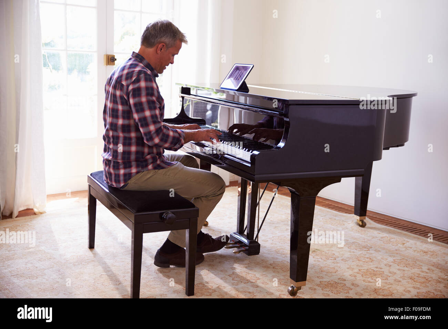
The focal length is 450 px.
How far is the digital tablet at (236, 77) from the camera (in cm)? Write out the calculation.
Opposite edges: (219, 87), (253, 64)
Actual span ~ 24.7 cm
Span in the image = sqrt((253 - 219)**2 + (87 - 64)**2) = 41 px
Distance from the camera = focal length * actual span / span in the image = 450 * 24.7 / 41 = 271.1 cm
